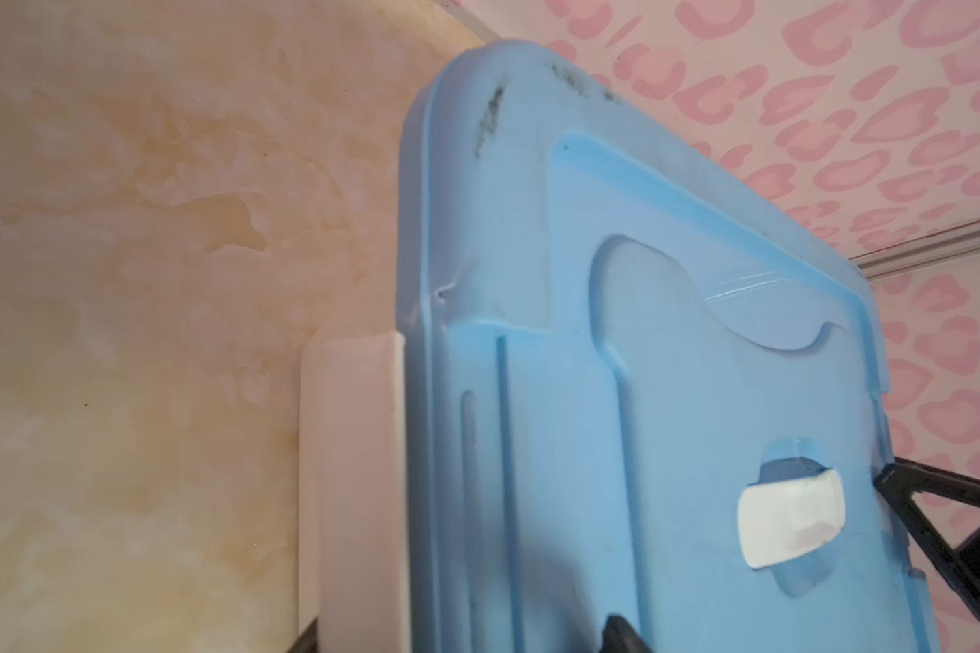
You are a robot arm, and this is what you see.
### For the white latch at x=356, y=503, what's the left/right correction for the gripper (inches)?
It comes to 0.7 inches to the left.

### In the picture from the camera on the wrist, what's the up/down difference between the white latch at x=356, y=503 and the gripper's direction line (inches)?
You need 1.4 inches up.

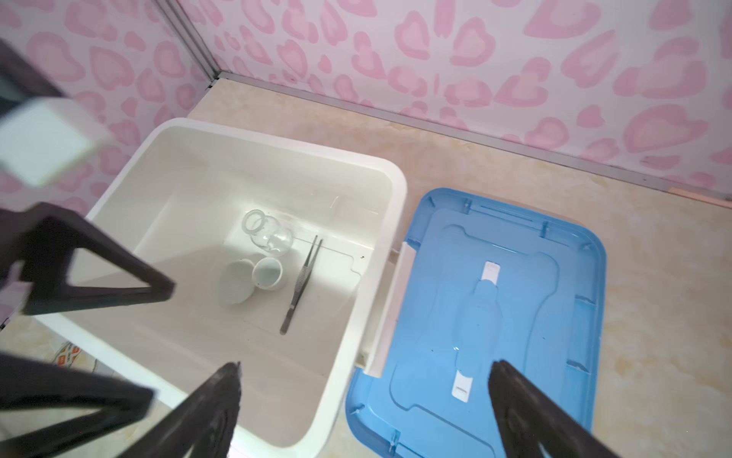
### For the metal tweezers at x=303, y=283, what's the left/right correction for the gripper (inches)?
It comes to 3.4 inches to the left.

